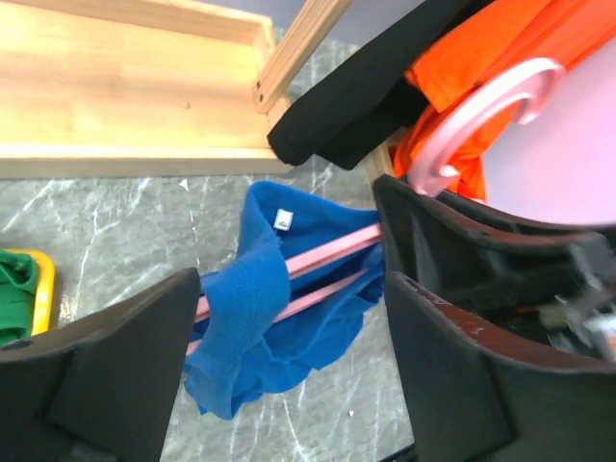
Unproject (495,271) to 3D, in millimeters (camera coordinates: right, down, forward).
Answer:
(79, 16, 157)

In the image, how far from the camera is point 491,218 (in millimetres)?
190

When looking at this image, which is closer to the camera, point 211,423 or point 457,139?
point 457,139

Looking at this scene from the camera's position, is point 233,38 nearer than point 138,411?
No

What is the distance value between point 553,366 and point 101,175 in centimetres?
47.9

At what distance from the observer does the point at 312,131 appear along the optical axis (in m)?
0.480

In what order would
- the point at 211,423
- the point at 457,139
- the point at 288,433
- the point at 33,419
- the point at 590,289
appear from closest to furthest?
1. the point at 33,419
2. the point at 590,289
3. the point at 457,139
4. the point at 211,423
5. the point at 288,433

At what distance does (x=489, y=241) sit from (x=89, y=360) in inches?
5.81

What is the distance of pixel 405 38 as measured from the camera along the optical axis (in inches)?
15.65

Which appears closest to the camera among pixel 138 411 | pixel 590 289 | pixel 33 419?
pixel 33 419

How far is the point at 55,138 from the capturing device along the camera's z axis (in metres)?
0.426

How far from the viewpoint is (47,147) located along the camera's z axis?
37.6cm

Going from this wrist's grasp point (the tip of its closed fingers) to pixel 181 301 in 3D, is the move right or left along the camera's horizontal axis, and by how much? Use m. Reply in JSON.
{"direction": "left", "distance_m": 0.037}

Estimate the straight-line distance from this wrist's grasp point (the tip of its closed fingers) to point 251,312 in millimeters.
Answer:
47

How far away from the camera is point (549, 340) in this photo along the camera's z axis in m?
0.132

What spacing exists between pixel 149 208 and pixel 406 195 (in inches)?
14.09

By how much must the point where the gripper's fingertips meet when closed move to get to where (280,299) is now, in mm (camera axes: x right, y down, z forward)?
(-7, 16, 39)

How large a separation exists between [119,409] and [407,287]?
0.087 m

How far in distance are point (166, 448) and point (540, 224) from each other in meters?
0.417

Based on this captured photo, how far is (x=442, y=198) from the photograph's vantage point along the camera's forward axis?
209 mm

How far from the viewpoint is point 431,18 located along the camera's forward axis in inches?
14.90

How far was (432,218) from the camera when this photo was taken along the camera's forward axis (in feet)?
0.626

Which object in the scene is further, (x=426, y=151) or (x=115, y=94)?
(x=115, y=94)

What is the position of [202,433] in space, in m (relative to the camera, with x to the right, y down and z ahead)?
(-0.118, 0.226, 0.422)

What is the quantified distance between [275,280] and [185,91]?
1.417 feet

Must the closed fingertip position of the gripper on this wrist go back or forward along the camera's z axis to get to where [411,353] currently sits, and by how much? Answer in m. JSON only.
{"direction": "back", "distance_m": 0.035}

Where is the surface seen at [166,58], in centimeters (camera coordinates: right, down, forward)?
(-19.7, -24.5, 52.2)
